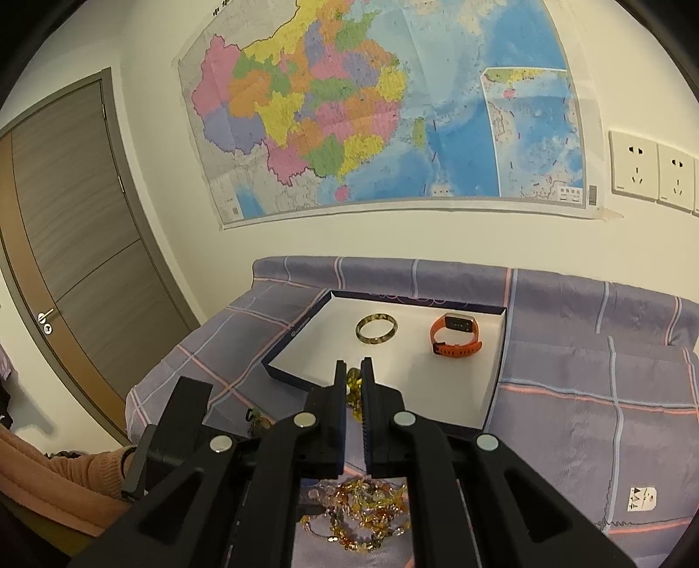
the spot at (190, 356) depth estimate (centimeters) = 47
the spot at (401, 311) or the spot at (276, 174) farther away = spot at (276, 174)
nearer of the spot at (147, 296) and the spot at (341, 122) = spot at (341, 122)
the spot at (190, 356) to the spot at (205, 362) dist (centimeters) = 6
